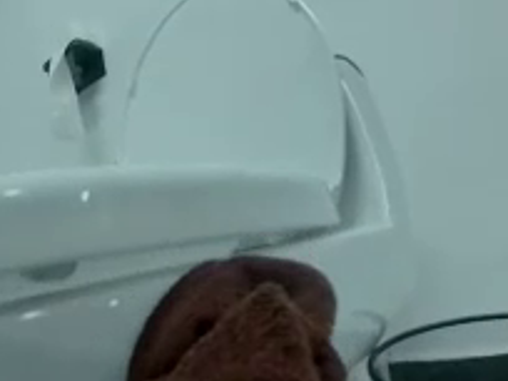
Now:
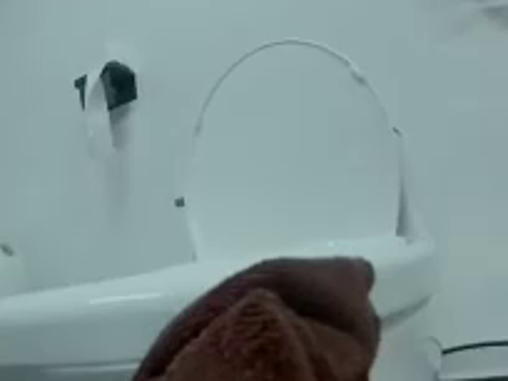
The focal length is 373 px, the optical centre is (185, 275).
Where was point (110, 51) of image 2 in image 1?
[75, 28]
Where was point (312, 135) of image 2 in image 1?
[242, 79]
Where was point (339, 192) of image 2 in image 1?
[272, 140]
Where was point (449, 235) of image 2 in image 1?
[445, 187]
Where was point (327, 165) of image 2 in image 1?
[258, 110]
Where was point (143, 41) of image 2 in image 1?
[107, 12]
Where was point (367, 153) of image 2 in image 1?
[302, 89]
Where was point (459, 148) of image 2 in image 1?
[449, 84]
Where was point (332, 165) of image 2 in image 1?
[264, 109]
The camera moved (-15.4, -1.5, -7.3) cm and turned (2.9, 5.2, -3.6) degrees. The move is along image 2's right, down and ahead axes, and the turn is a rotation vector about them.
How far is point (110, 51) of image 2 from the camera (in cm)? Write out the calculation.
Same point in image 1: (75, 28)
Lens distortion: too large to triangulate
Depth ≈ 112.4 cm
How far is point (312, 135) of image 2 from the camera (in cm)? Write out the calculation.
Same point in image 1: (242, 79)
Lens distortion: too large to triangulate
Depth ≈ 56.8 cm
